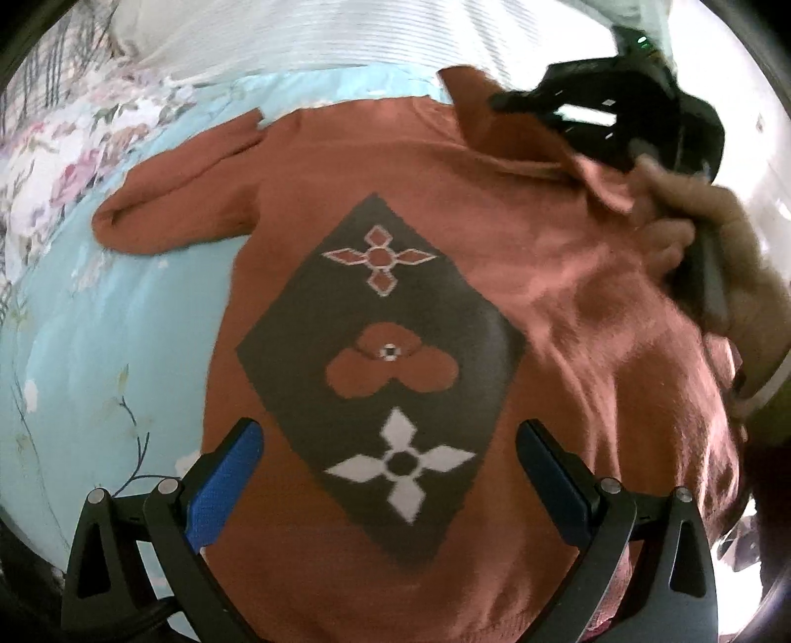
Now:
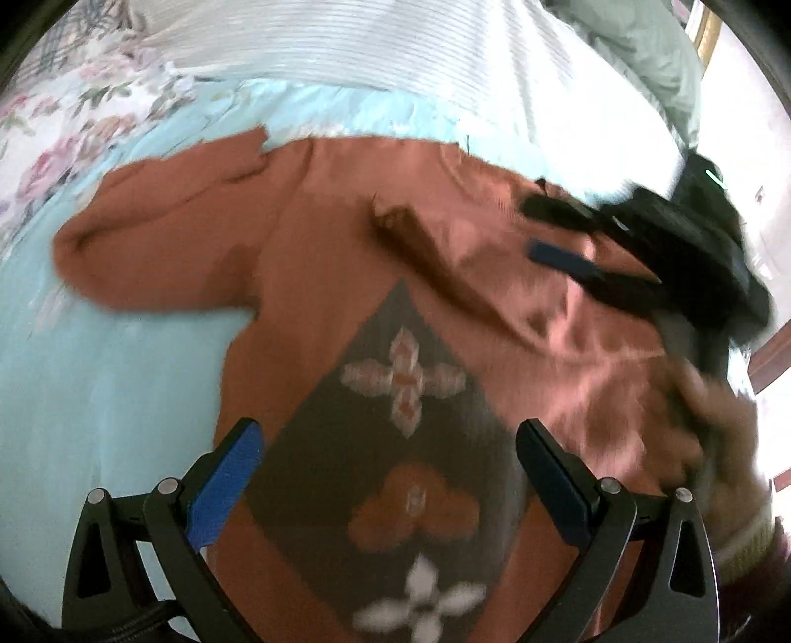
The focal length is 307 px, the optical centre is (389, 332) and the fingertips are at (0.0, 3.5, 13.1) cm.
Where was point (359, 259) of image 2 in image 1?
[339, 183]
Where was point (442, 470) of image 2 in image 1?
[416, 331]
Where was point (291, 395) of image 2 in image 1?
[280, 280]
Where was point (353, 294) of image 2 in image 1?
[334, 206]
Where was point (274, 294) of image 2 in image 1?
[268, 217]
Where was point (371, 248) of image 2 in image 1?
[350, 174]
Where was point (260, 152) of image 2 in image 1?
[257, 129]
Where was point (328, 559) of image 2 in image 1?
[305, 406]
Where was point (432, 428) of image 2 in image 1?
[405, 294]
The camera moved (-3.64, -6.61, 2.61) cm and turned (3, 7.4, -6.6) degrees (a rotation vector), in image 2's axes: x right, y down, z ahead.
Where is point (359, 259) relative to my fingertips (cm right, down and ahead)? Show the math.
Match in image 1: (339, 183)
Lens distortion: too large to triangulate
Depth: about 19.5 cm
Right of the camera = (x - centre x) * depth / focal length = (359 - 389) * 19.5 / 307 = -1.9 cm
Down from the camera = (y - centre y) * depth / focal length = (259 - 332) * 19.5 / 307 = -4.6 cm
Offset = (right, down, depth) - fingertips = (-1.9, -4.6, 19.5) - (0.0, 3.5, 13.1) = (-1.9, -8.1, 6.4) cm
Would closing now pinch that exact spot? no
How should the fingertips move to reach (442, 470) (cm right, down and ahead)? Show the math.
Match in image 1: (416, 331)
Lens distortion: too large to triangulate
Depth: about 15.1 cm
Right of the camera: about 2.8 cm
Down from the camera: about 7.4 cm
Offset = (right, down, depth) - fingertips = (2.8, 7.4, 15.1) - (0.0, 3.5, 13.1) = (2.8, 3.9, 2.0) cm
Would closing now pinch that exact spot? no
